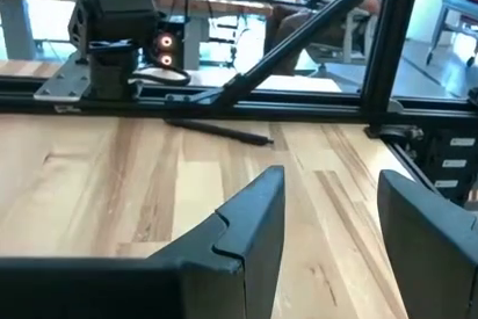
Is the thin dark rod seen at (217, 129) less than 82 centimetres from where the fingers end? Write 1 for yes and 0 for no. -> 1
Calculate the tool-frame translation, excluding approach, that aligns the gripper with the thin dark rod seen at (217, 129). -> 11.1 centimetres left, then 11.7 centimetres down
